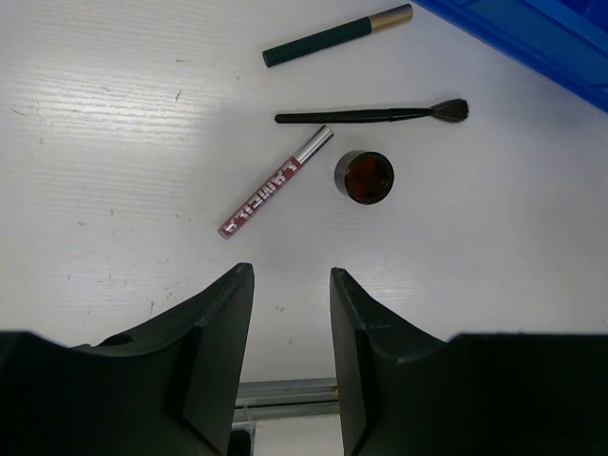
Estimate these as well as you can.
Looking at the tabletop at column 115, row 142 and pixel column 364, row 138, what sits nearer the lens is the tabletop at column 115, row 142.
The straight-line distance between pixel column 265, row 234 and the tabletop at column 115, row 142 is fourteen centimetres.
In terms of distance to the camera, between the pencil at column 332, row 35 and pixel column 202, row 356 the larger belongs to the pencil at column 332, row 35.
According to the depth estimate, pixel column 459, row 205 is thirty-eight centimetres from the camera.
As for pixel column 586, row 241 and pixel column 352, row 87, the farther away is pixel column 586, row 241.
